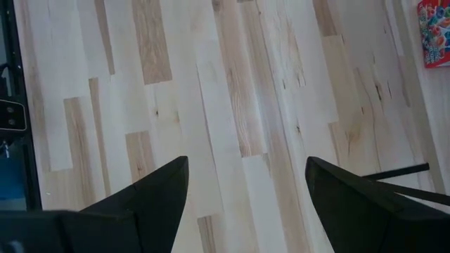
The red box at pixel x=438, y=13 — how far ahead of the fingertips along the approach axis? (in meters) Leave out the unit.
0.155

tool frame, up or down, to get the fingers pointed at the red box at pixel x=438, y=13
up

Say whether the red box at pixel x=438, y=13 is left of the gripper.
No

